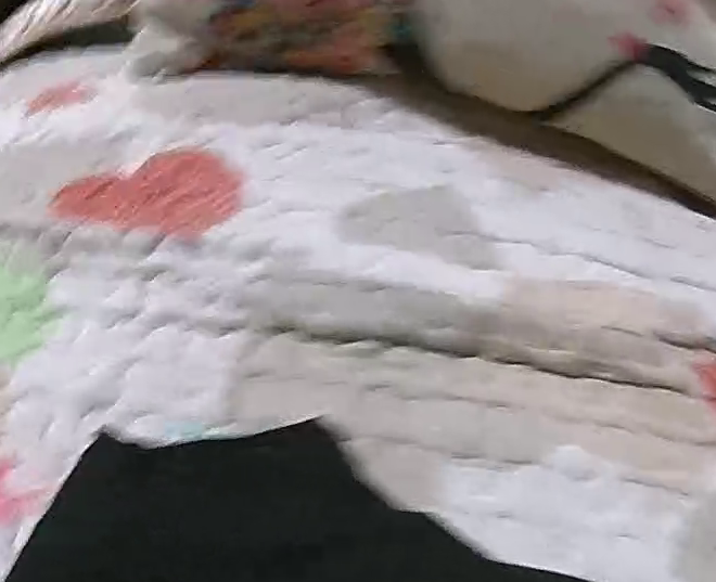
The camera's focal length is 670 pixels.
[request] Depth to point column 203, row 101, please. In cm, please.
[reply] 36.7
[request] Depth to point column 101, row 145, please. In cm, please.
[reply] 34.1
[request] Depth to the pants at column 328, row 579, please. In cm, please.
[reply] 18.6
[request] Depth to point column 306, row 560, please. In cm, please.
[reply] 19.0
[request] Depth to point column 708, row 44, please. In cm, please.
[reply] 31.4
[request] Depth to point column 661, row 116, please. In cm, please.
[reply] 31.8
